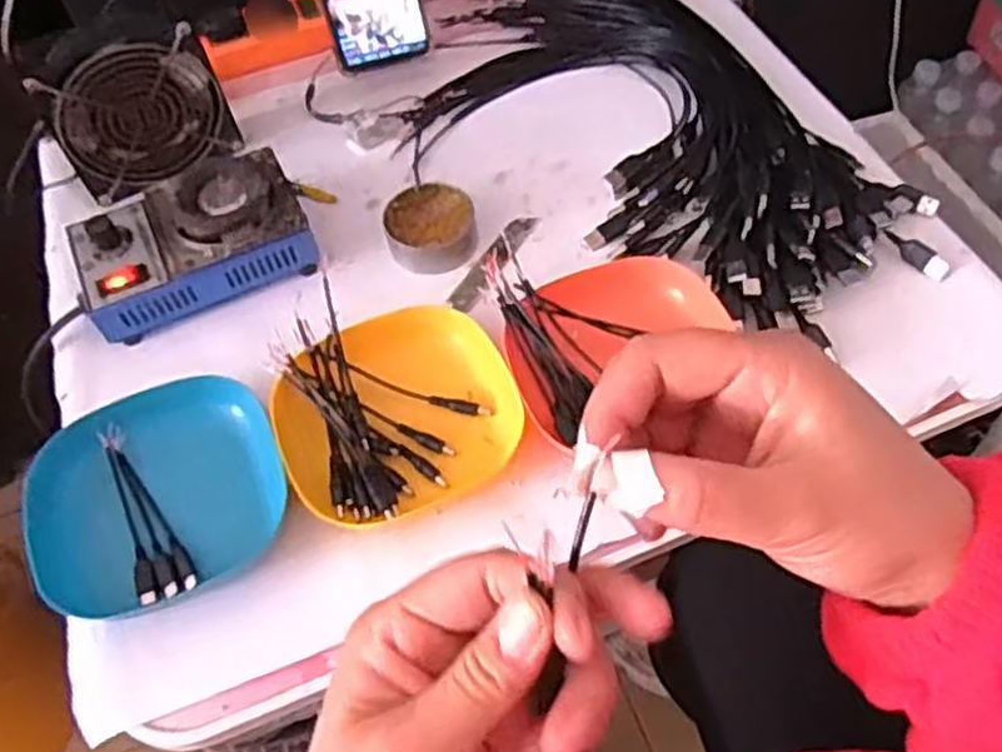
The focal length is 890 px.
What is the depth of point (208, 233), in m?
0.585
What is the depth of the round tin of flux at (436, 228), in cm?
63.3
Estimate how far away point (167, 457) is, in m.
0.512
